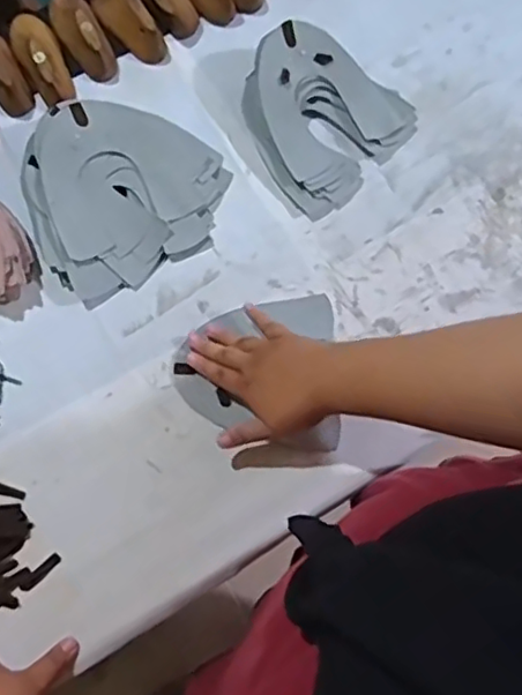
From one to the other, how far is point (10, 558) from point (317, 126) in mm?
573

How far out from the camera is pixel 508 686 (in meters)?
0.240

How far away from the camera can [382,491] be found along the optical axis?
0.565 meters

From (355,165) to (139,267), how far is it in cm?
27.1

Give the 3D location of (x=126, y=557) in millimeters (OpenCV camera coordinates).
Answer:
(-128, 200, 644)

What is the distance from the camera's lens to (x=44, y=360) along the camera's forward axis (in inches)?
27.69

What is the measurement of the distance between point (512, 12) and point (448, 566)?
2.609 ft

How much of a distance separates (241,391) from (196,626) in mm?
899

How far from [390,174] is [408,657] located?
0.612 m

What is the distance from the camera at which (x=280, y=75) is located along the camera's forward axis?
75.4 centimetres

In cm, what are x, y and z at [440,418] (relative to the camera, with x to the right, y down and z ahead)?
(13.3, 5.3, 51.3)

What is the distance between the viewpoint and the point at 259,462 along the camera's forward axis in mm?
672

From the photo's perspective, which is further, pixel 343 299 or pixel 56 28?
pixel 56 28

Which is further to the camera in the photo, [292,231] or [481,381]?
[292,231]

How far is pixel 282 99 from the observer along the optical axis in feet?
2.478

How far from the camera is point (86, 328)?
28.08 inches

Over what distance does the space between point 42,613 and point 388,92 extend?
0.666 meters

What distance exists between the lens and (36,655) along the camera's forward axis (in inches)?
23.89

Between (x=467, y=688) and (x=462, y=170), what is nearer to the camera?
(x=467, y=688)

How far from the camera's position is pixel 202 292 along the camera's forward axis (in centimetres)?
72.8

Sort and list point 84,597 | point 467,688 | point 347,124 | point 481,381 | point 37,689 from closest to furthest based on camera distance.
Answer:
point 467,688
point 481,381
point 37,689
point 84,597
point 347,124

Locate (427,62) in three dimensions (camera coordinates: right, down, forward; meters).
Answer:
(0.202, -0.346, 0.837)

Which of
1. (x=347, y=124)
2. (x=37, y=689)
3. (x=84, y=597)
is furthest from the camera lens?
(x=347, y=124)
